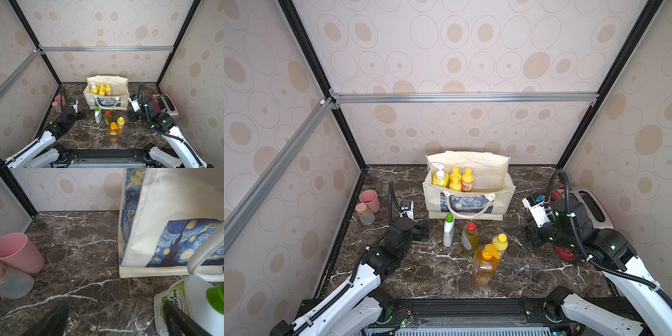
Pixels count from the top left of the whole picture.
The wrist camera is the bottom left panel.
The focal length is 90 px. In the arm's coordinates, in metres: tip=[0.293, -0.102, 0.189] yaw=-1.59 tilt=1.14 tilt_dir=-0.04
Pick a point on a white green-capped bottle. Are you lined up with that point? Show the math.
White green-capped bottle: pixel (193, 288)
Spot straight below the gripper: (112, 320)
Offset right in the image: about 0.119 m
Offset up in the image: about 0.026 m
Image right, in the arm's axes = (cos(yaw), sin(yaw)) = (cos(-1.59), sin(-1.59)) = (-0.019, -1.000)
Image up, in the arm's axes = (-sin(yaw), cos(yaw)) = (1.000, -0.019)
Move = offset right * image right + offset up * image up = 0.119 * (-0.019, -1.000) + 0.026 * (1.000, -0.019) = (0.024, -0.119) m
Goal = tip + move = (0.293, -0.102) + (0.024, -0.119) = (0.317, -0.221) m
Length of the move = sqrt(0.024^2 + (-0.119)^2) = 0.121 m
Lined up (within 0.02 m)? 0.121 >= 0.02, so no
